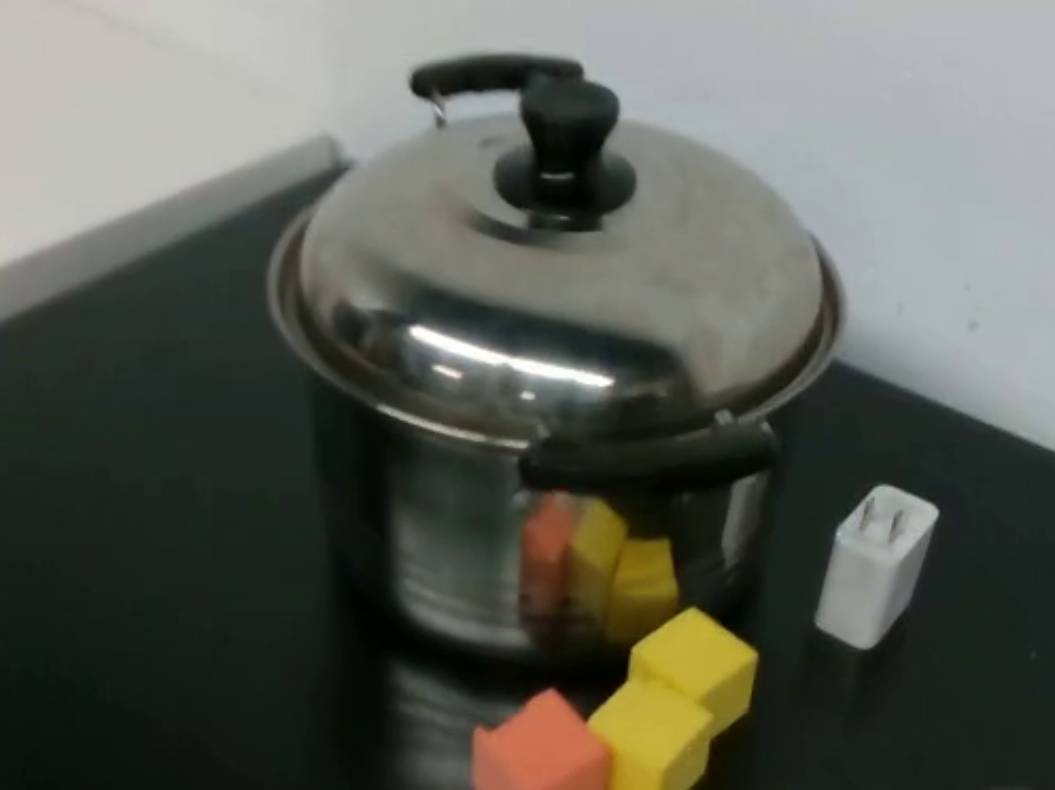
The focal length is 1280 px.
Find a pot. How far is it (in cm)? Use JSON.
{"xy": [559, 319], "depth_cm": 43.8}
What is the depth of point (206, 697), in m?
0.500
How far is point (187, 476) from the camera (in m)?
0.590
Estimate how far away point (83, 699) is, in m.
0.496
